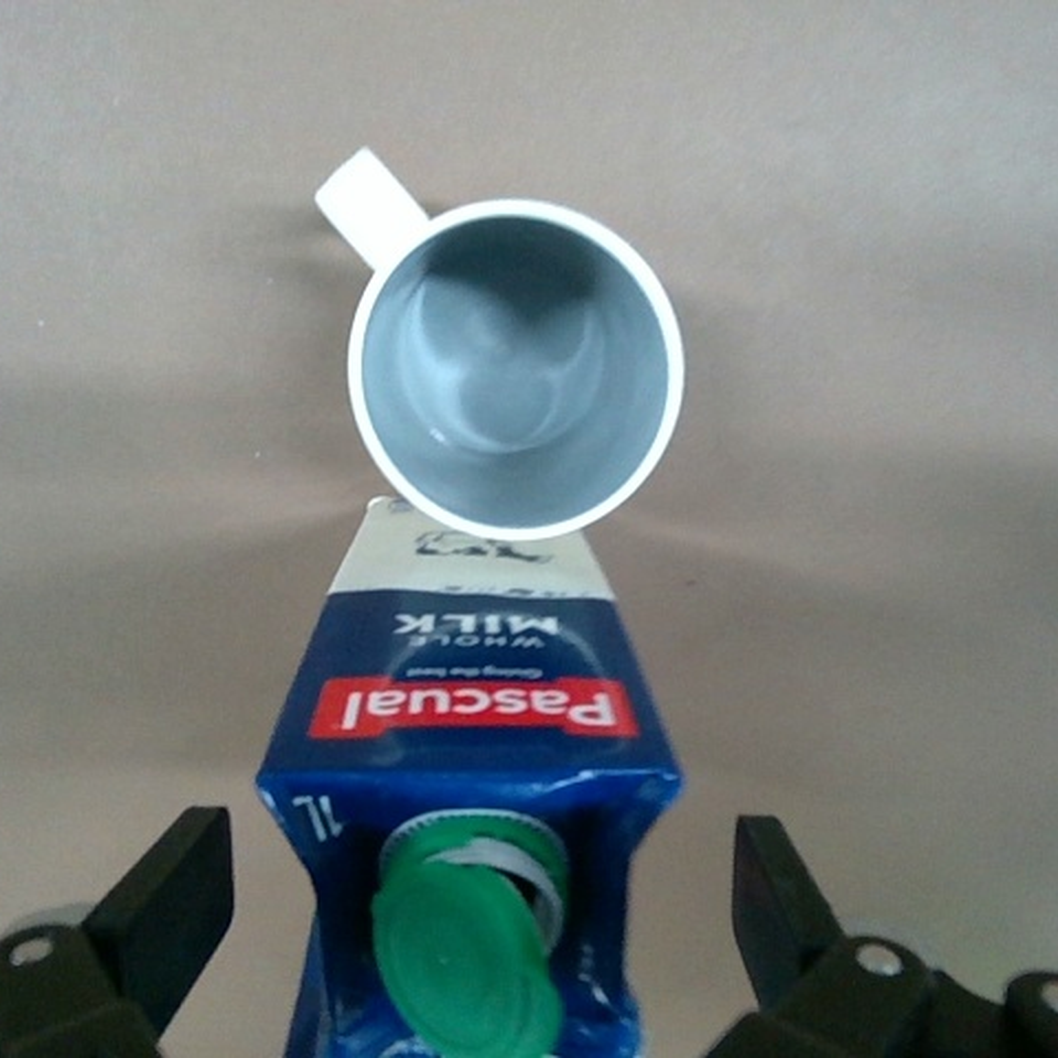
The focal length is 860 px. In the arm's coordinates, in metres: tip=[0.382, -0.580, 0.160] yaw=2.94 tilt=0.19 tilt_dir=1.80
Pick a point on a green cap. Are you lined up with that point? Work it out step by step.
Green cap: pixel (459, 937)
Where the gripper would land: (484, 861)
Error right in the picture ≈ -0.004 m
Error up in the picture ≈ 0.013 m (measured in the arm's xy plane; from this camera angle, the point appears below the landing spot)
Picture right, in the arm's axes = (cos(yaw), sin(yaw)) = (cos(2.94), sin(2.94)) = (-0.980, 0.200)
Picture up, in the arm's axes = (-sin(yaw), cos(yaw)) = (-0.200, -0.980)
Move = error right * picture right + error up * picture up = -0.004 * (-0.980, 0.200) + 0.013 * (-0.200, -0.980) = (0.001, -0.014) m
Target = tip + move = (0.382, -0.580) + (0.001, -0.014) = (0.383, -0.594) m
Length of the move = sqrt(0.001^2 + (-0.014)^2) = 0.014 m
Lined up (within 0.02 m)? 0.014 < 0.02, so yes
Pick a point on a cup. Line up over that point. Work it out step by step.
Cup: pixel (514, 331)
Where the gripper would land: (484, 861)
Error right in the picture ≈ 0.017 m
Error up in the picture ≈ 0.095 m
Picture right, in the arm's axes = (cos(yaw), sin(yaw)) = (cos(2.94), sin(2.94)) = (-0.980, 0.200)
Picture up, in the arm's axes = (-sin(yaw), cos(yaw)) = (-0.200, -0.980)
Move = error right * picture right + error up * picture up = 0.017 * (-0.980, 0.200) + 0.095 * (-0.200, -0.980) = (-0.036, -0.090) m
Target = tip + move = (0.382, -0.580) + (-0.036, -0.090) = (0.346, -0.670) m
Length of the move = sqrt((-0.036)^2 + (-0.090)^2) = 0.097 m
Lined up to begin with (within 0.02 m)? 0.097 >= 0.02, so no
